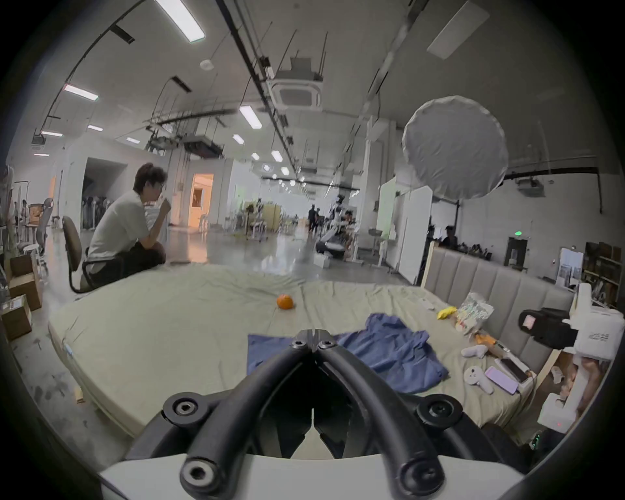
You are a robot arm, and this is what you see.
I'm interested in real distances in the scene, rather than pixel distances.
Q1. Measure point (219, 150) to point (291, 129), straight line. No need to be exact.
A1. 324 centimeters

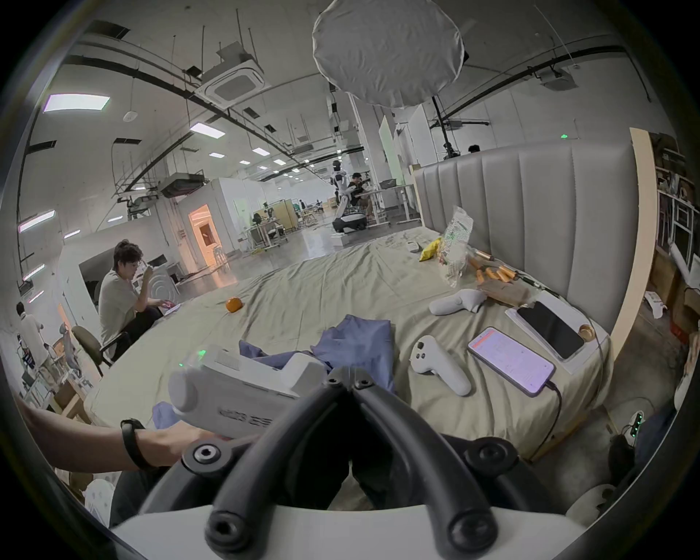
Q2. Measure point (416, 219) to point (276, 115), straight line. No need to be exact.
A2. 660 centimeters

